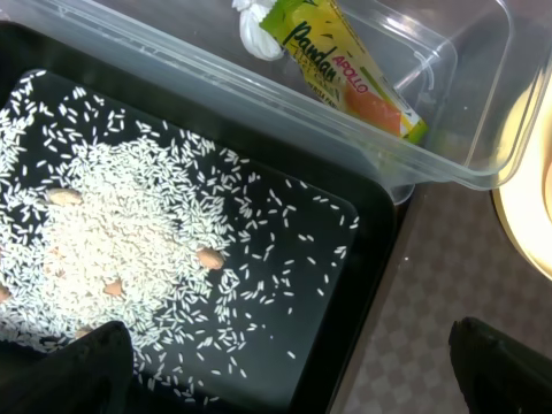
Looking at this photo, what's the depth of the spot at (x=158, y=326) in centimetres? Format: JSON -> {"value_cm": 25}
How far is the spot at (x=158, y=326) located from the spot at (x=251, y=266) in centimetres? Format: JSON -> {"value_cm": 7}
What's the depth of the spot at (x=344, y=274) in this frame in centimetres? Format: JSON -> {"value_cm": 26}
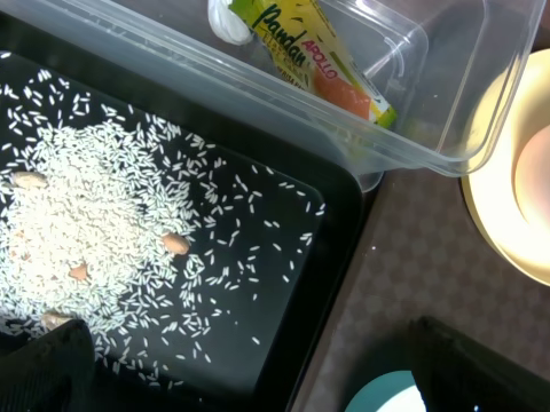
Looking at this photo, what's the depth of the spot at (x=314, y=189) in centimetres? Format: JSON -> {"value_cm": 27}
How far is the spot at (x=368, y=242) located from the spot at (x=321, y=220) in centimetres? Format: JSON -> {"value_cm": 4}
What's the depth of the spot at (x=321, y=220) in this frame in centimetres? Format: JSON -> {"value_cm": 27}
